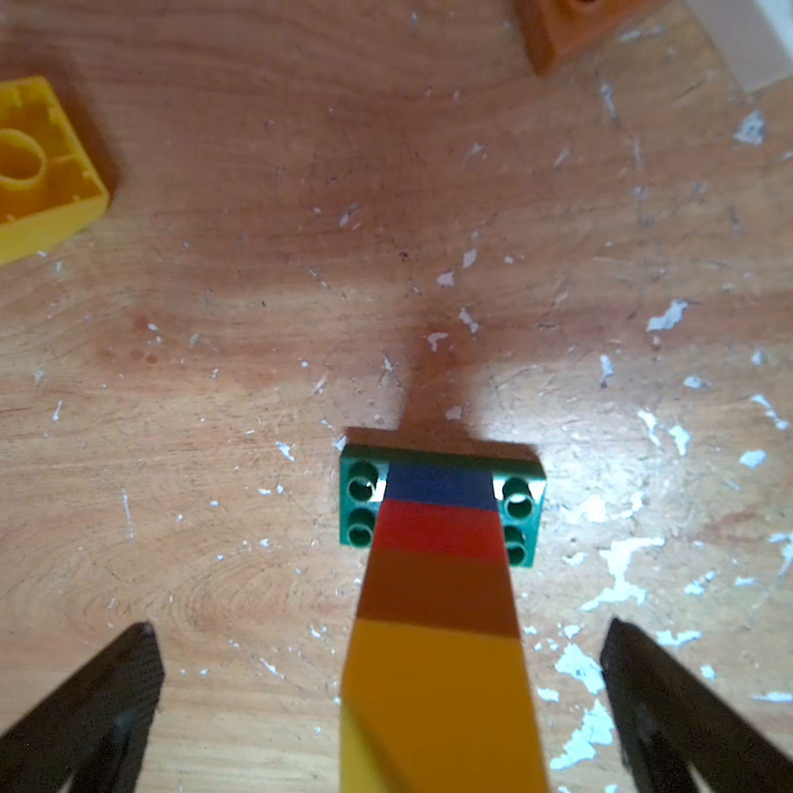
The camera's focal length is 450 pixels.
relative position of the lego column located at <438, 591> wrt fingertips in gripper coords
Give it in inches. Leave out the unit. Use signs: + is right and up and forward.
[0.5, 0.4, 0.2]
Robot, how far forward along the tool axis is the green plate located at <359, 498> from your fingertips (inches)? Leave out the unit.
2.0
Side offset from my fingertips to the loose yellow brick located at <7, 167> (inches)? Leave out the unit. Use signs: + is right.
-3.9
